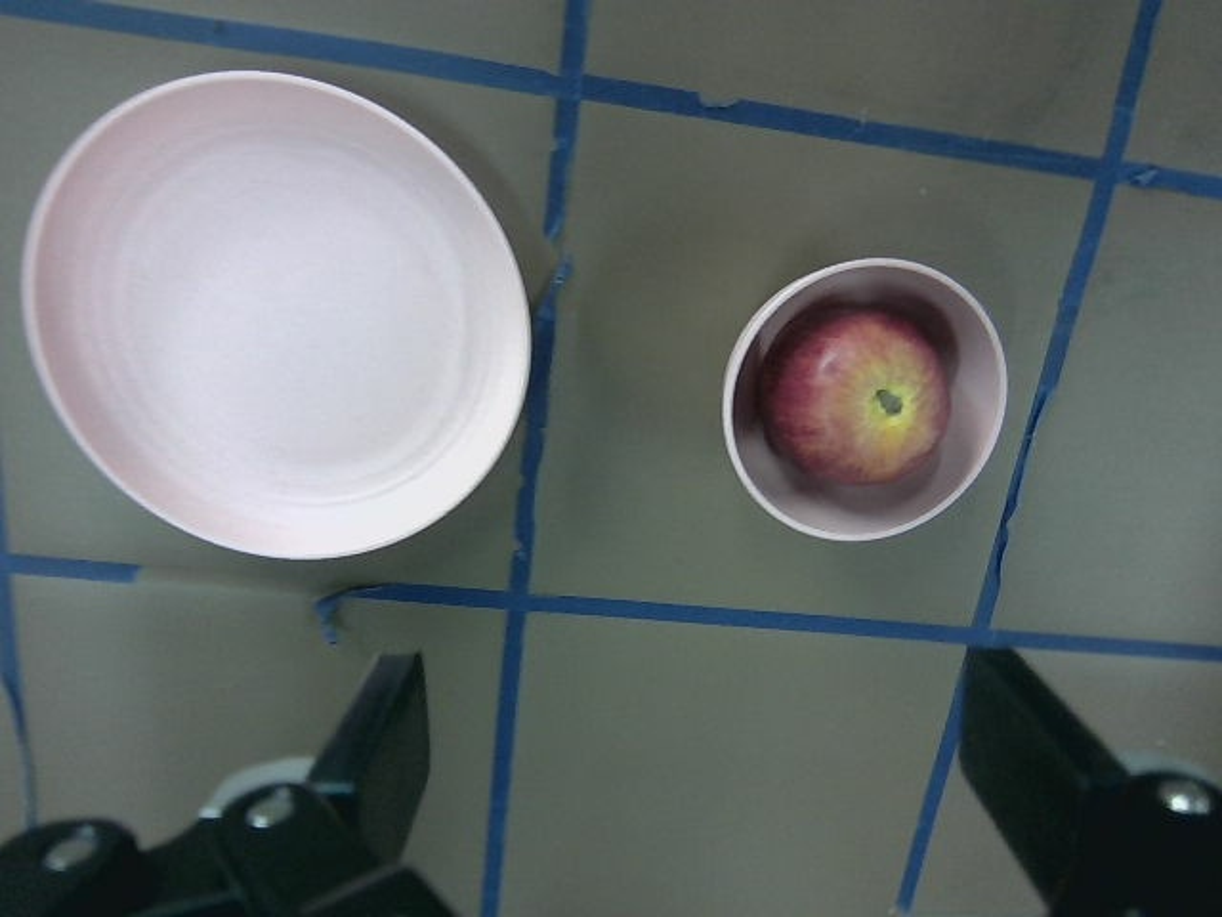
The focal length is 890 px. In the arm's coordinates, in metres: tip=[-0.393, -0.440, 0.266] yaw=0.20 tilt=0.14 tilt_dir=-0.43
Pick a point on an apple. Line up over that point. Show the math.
Apple: at (854, 392)
Where the gripper would land: (600, 380)
Offset right in the image ≈ 0.097 m
Offset up in the image ≈ 0.004 m
Image right, in the arm's axes = (cos(yaw), sin(yaw)) = (cos(0.20), sin(0.20)) = (0.980, 0.199)
Image up, in the arm's axes = (-sin(yaw), cos(yaw)) = (-0.199, 0.980)
Move = offset right × image right + offset up × image up = 0.097 × (0.980, 0.199) + 0.004 × (-0.199, 0.980) = (0.094, 0.023) m
Goal = tip + move = (-0.393, -0.440) + (0.094, 0.023) = (-0.299, -0.417) m
Length of the move = √(0.094² + 0.023²) = 0.097 m
Lined up already (within 0.02 m)? 0.097 ≥ 0.02, so no
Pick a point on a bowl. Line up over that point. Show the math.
Bowl: at (816, 507)
Where the gripper would land: (600, 380)
Offset right in the image ≈ 0.091 m
Offset up in the image ≈ -0.053 m
Image right, in the arm's axes = (cos(yaw), sin(yaw)) = (cos(0.20), sin(0.20)) = (0.980, 0.199)
Image up, in the arm's axes = (-sin(yaw), cos(yaw)) = (-0.199, 0.980)
Move = offset right × image right + offset up × image up = 0.091 × (0.980, 0.199) + (-0.053) × (-0.199, 0.980) = (0.100, -0.034) m
Goal = tip + move = (-0.393, -0.440) + (0.100, -0.034) = (-0.293, -0.474) m
Length of the move = √(0.100² + (-0.034)²) = 0.106 m
Lined up already (within 0.02 m)? 0.106 ≥ 0.02, so no
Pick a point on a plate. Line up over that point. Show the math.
Plate: at (273, 297)
Where the gripper would land: (600, 380)
Offset right in the image ≈ -0.137 m
Offset up in the image ≈ 0.043 m
Image right, in the arm's axes = (cos(yaw), sin(yaw)) = (cos(0.20), sin(0.20)) = (0.980, 0.199)
Image up, in the arm's axes = (-sin(yaw), cos(yaw)) = (-0.199, 0.980)
Move = offset right × image right + offset up × image up = -0.137 × (0.980, 0.199) + 0.043 × (-0.199, 0.980) = (-0.143, 0.015) m
Goal = tip + move = (-0.393, -0.440) + (-0.143, 0.015) = (-0.536, -0.425) m
Length of the move = √((-0.143)² + 0.015²) = 0.144 m
Lined up already (within 0.02 m)? 0.144 ≥ 0.02, so no
